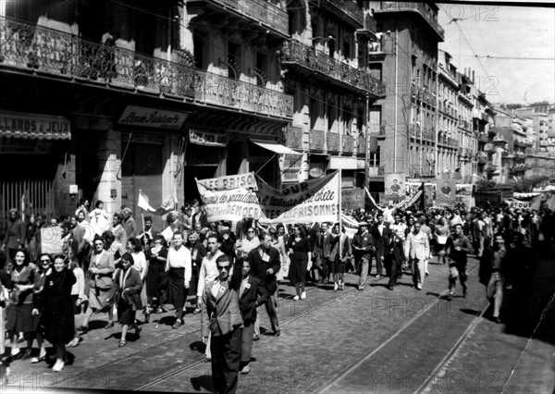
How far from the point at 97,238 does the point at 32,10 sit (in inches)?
219

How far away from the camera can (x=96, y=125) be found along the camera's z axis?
17188 millimetres

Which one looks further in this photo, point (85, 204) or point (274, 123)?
point (274, 123)

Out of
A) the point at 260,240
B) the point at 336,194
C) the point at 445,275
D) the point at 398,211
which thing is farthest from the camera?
the point at 398,211

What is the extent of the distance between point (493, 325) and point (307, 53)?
20297 mm

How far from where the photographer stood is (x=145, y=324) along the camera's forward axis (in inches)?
477

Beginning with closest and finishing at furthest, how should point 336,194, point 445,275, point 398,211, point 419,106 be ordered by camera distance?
point 336,194 → point 445,275 → point 398,211 → point 419,106

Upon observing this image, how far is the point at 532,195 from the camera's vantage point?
39.0m

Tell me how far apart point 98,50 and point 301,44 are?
1492 centimetres

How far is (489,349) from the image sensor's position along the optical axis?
10641 millimetres

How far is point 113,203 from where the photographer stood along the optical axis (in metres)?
18.3

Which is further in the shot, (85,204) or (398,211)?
(398,211)

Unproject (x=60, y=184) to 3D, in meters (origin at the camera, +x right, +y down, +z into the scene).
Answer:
(-4.62, -0.27, 14.16)

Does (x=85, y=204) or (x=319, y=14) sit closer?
(x=85, y=204)

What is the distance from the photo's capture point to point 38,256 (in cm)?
1109

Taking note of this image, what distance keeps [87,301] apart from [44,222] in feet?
5.78

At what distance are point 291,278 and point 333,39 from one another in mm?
20960

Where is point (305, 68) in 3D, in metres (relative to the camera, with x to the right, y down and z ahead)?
(1.27, -5.78, 30.00)

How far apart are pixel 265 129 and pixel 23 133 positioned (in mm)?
16446

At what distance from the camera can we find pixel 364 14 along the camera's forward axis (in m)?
38.9

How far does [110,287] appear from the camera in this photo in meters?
11.6

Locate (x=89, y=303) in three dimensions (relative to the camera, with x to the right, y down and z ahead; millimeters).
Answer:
(-3261, 1851, 11523)

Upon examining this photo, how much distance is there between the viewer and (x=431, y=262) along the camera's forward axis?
23281 millimetres
